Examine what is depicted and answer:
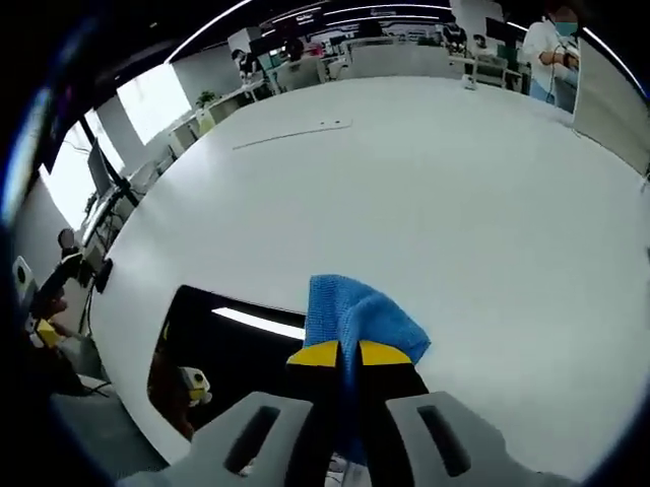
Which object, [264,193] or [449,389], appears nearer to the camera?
[449,389]

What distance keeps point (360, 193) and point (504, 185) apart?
186mm

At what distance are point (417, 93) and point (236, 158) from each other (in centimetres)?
49.8

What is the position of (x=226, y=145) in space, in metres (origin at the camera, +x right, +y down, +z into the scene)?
(-0.297, -0.277, 0.480)

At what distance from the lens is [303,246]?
0.20 m

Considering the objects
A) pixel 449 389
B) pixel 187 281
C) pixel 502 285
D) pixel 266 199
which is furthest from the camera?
pixel 266 199

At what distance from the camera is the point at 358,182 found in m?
0.24

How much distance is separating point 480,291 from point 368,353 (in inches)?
4.34

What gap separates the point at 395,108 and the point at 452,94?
240 mm

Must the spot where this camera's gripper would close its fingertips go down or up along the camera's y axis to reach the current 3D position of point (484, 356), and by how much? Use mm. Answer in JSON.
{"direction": "down", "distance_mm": 22}

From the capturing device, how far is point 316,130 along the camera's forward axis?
373 millimetres

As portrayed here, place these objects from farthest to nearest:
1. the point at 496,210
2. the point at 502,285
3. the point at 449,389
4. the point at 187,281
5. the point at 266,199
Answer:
1. the point at 266,199
2. the point at 187,281
3. the point at 496,210
4. the point at 502,285
5. the point at 449,389

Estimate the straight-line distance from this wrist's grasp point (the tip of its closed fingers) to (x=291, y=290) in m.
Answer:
0.07

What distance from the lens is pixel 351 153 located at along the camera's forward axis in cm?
28.9

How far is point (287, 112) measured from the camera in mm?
523

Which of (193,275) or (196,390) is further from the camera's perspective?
(193,275)

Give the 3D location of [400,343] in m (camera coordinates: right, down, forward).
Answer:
(0.037, 0.056, 0.110)

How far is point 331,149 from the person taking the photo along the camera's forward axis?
308 millimetres

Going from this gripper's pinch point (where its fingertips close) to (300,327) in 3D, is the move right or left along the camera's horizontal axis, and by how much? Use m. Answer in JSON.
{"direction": "left", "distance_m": 0.038}

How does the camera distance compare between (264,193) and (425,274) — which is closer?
(425,274)

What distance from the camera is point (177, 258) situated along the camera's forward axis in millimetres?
246

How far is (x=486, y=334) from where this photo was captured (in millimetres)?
118

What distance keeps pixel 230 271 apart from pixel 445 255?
209 mm

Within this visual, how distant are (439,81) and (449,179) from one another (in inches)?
26.51

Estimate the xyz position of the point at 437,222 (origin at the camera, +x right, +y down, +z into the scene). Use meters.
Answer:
(0.096, -0.023, 0.186)

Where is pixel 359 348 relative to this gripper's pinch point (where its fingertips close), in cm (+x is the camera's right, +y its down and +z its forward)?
(0.0, -0.4, -2.8)

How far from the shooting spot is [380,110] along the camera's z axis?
0.39 m
